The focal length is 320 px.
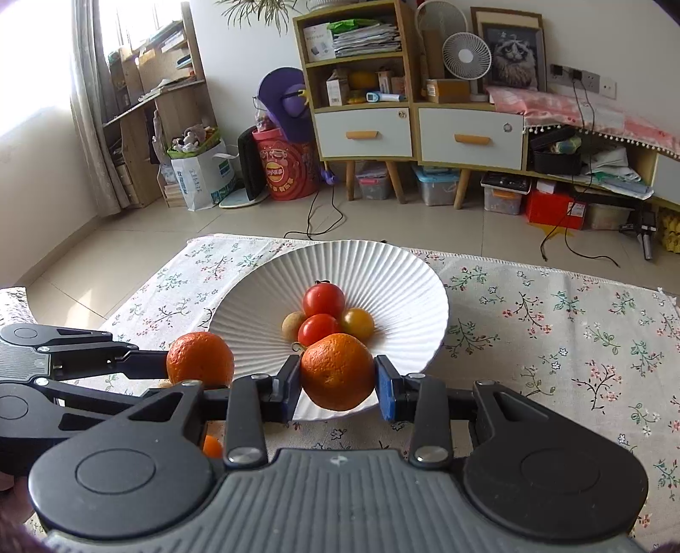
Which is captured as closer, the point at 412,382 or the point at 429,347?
the point at 412,382

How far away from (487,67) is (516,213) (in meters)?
0.541

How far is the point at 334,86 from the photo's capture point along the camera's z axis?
0.969m

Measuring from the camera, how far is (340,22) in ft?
2.540

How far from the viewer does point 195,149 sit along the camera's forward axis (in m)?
1.323

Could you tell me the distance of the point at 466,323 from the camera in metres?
0.278

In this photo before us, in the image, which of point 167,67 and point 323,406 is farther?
point 167,67

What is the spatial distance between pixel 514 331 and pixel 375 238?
2.647 ft

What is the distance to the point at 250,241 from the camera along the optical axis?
45.6cm

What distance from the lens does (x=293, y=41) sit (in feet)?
3.387

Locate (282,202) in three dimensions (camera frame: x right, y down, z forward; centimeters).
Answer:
(-24.7, -38.7, 137.2)

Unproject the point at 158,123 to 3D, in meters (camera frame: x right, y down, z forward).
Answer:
(-0.946, -0.875, 1.307)

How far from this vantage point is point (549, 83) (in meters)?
0.799

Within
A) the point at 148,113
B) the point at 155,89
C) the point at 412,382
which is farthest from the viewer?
the point at 148,113

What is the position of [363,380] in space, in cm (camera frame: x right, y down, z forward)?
(1.1, 3.8, 12.9)

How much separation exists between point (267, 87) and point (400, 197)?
0.695 meters

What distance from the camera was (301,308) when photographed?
12.17 inches

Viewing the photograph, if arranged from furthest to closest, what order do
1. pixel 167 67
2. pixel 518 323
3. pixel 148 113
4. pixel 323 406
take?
pixel 148 113, pixel 167 67, pixel 518 323, pixel 323 406

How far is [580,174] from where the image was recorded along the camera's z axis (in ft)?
2.521

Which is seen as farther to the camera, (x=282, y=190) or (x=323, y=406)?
(x=282, y=190)

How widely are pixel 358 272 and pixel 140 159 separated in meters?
2.126

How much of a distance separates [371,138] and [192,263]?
2.732 ft

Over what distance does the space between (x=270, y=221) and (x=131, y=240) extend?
2.949 feet
